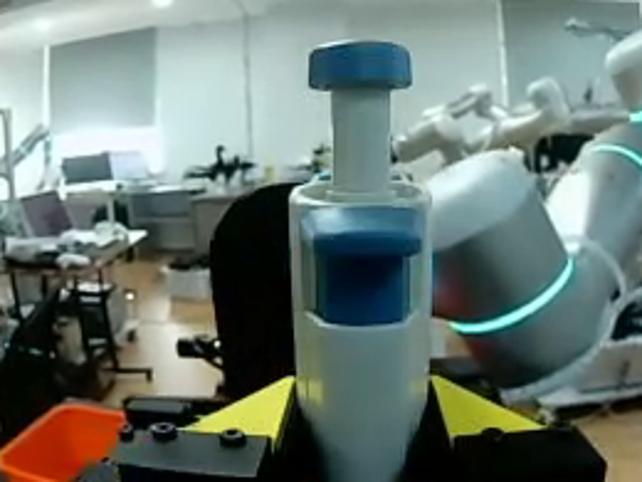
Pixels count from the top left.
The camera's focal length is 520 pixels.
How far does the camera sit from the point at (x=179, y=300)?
3.84 meters
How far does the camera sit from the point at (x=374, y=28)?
4.94 meters
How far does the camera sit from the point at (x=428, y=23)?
4.86 meters
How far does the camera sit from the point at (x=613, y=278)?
0.35 meters
